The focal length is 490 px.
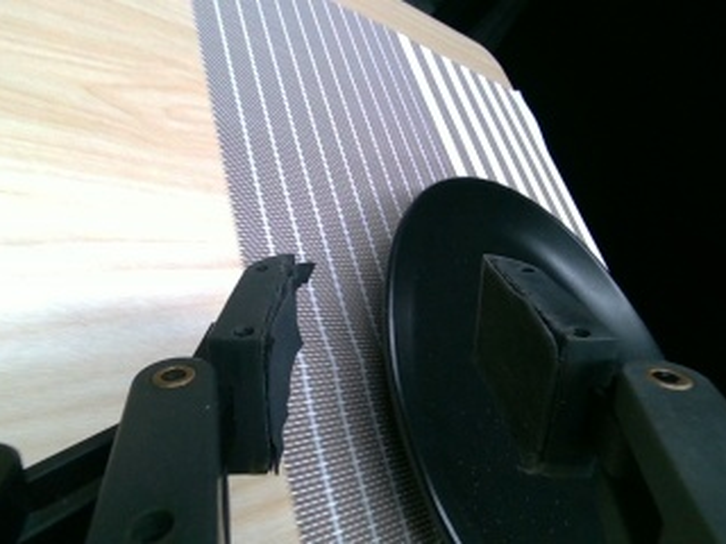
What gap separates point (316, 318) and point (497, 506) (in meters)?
0.093

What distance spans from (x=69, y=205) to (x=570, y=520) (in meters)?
0.215

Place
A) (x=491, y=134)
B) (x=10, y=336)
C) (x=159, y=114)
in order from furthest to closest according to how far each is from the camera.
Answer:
(x=491, y=134) > (x=159, y=114) > (x=10, y=336)

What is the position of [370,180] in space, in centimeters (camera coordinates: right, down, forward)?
(0.4, -4.3, 23.3)

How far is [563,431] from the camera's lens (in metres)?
0.080

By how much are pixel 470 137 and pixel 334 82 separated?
0.365 ft

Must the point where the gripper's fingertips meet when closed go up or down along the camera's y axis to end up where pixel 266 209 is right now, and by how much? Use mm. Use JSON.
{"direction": "up", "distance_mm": 31}

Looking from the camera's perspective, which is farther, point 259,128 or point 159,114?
point 259,128

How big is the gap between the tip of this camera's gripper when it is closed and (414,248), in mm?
84

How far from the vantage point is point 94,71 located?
0.164 meters

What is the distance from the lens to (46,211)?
0.133 m

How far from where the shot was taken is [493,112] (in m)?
0.370

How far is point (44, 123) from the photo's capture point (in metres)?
0.144

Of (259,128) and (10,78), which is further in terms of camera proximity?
(259,128)

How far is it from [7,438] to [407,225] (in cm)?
13.7

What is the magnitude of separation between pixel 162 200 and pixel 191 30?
9.3cm

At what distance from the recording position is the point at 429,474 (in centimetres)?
12.8

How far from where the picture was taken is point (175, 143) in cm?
17.1

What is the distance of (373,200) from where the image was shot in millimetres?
226

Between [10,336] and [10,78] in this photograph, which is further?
[10,78]

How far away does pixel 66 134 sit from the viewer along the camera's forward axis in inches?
5.79

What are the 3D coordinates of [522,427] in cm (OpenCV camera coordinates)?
(2.8, 2.7, 8.8)

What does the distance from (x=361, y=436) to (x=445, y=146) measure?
194mm

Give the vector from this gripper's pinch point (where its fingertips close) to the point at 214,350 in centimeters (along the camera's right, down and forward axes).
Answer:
(-2.8, 0.4, -4.2)

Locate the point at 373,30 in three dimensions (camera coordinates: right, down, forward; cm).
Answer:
(0.6, -15.3, 31.1)

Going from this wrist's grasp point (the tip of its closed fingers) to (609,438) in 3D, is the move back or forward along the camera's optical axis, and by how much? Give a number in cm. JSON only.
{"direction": "back", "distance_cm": 3.9}

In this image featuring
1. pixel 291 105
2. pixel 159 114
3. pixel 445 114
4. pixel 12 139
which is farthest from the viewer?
pixel 445 114
